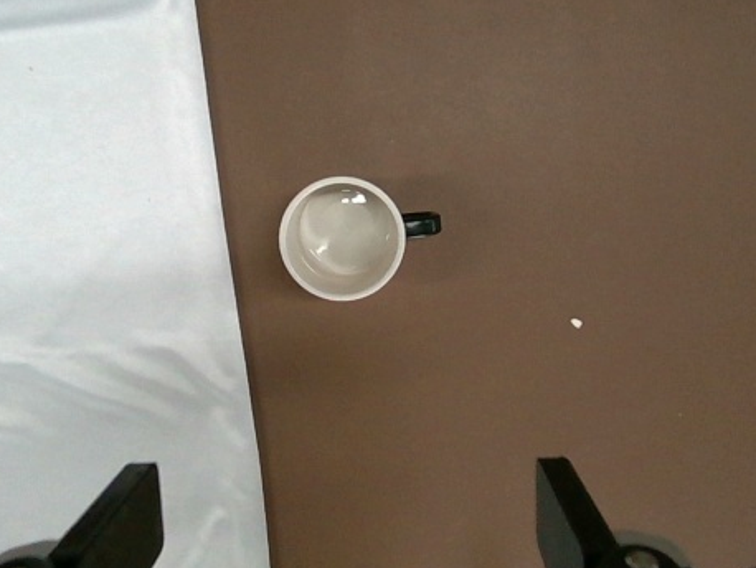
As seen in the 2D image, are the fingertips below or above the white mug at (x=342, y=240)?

In the 2D image, the fingertips are below the white mug at (x=342, y=240).

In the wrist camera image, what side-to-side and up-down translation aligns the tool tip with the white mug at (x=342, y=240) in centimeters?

Go 2.9 centimetres to the left and 1.0 centimetres up.

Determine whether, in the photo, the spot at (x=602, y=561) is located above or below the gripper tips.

In the photo, the spot at (x=602, y=561) is below the gripper tips.

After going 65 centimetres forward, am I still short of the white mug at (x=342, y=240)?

No

